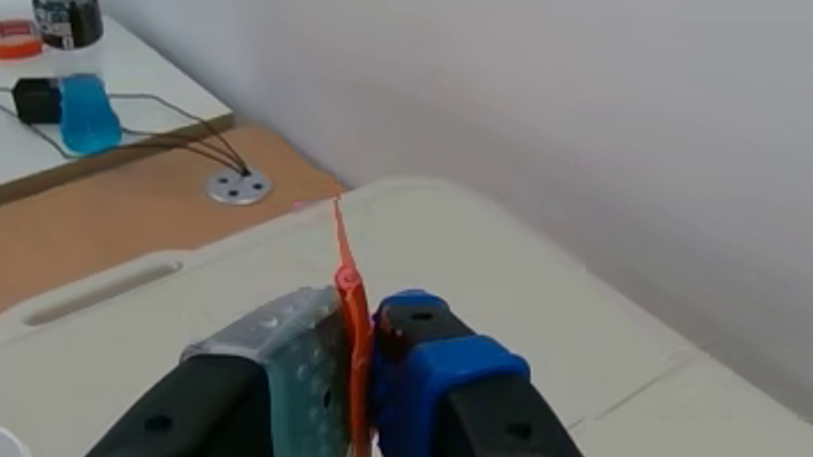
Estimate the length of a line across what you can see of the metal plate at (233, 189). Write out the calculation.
Real size ≈ 7.3 cm
Edges: (208, 190), (272, 184)
Apparent size = √((272 − 208)² + (190 − 184)²) = 64 px
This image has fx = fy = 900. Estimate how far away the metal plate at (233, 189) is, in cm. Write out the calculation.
Depth = focal length × real size / apparent size = 900 × 7.3 / 64 = 102.7 cm
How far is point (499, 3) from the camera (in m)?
0.767
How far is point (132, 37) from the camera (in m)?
1.297
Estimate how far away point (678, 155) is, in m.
0.689
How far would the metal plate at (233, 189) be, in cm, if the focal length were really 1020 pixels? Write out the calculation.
Depth = focal length × real size / apparent size = 1020 × 7.3 / 64 = 116.3 cm
